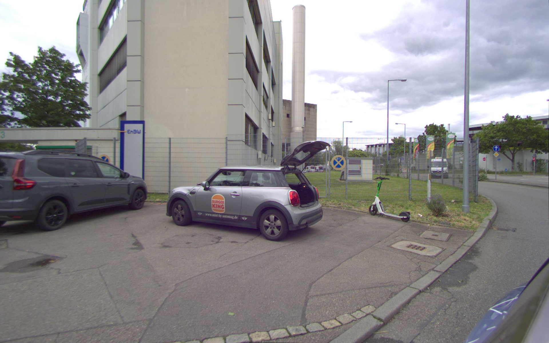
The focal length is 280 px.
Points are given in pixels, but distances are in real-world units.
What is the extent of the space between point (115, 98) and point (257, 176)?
1482cm

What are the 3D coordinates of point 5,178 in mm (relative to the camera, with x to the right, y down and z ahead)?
(-5071, 196, 5432)

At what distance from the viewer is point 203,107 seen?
13849 millimetres

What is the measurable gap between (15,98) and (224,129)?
2901 centimetres

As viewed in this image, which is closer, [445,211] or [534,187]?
[445,211]

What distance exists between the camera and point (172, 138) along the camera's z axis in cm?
1399

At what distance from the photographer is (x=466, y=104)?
877 cm

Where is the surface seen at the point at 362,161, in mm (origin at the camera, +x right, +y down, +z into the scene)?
(7110, -472, 22022)

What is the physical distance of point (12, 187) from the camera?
5.47 meters

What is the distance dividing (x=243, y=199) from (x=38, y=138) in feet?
57.3

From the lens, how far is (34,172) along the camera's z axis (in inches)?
225

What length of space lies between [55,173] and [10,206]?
1007mm

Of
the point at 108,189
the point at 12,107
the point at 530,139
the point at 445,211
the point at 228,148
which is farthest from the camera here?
the point at 530,139

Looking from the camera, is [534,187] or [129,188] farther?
[534,187]

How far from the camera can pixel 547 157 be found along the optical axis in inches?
2060

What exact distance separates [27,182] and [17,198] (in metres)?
0.31

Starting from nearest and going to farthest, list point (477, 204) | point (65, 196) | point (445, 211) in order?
point (65, 196) → point (445, 211) → point (477, 204)

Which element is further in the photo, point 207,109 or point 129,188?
point 207,109

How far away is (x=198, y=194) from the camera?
6363 millimetres

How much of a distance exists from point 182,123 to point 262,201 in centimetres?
967

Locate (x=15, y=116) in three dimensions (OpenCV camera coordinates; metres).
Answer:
(-26.53, -5.18, 29.43)

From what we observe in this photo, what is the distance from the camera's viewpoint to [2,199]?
5.43m

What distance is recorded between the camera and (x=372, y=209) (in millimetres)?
8655
